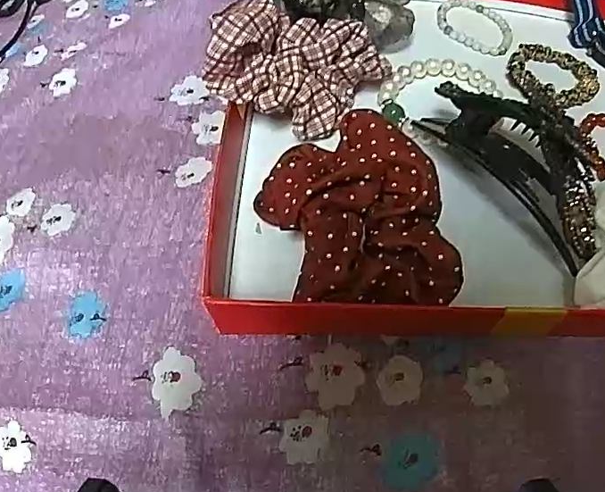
Using depth, how far is the red tray at 486,322 from the table at 111,240 in cm? Answer in JSON.
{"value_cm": 17.3}
Which of the red tray at 486,322 and the table at 111,240 is at the front, depth-wise? Answer in JSON.
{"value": "red tray"}
In terms of depth, which comes first from the camera: the point at 515,36 or the point at 497,346? Answer in JSON.
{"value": "point at 497,346"}
Camera-to-point at 406,156 range in cm? Answer in JSON.
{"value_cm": 22.2}
The point at 93,180 — depth in cm? Answer in JSON.
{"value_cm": 27.7}
Looking at this photo, is the point at 423,55 or the point at 64,273 farther from where the picture was taken? Answer in JSON.
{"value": "point at 423,55"}
Along the viewing direction, how far away is the point at 219,78 in cm? Answer in JSON.
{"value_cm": 25.2}
